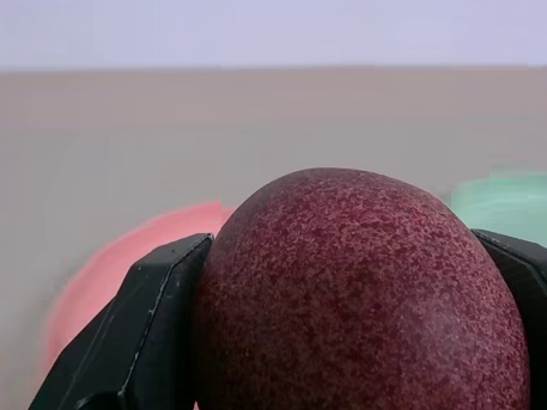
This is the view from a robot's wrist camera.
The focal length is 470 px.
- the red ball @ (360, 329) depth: 6.3 cm
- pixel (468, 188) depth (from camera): 33.9 cm
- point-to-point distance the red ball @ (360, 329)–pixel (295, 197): 2.5 cm
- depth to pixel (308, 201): 7.6 cm
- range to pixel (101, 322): 7.0 cm
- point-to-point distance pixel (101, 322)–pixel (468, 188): 31.9 cm
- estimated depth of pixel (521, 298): 7.5 cm
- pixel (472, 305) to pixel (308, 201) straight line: 2.9 cm
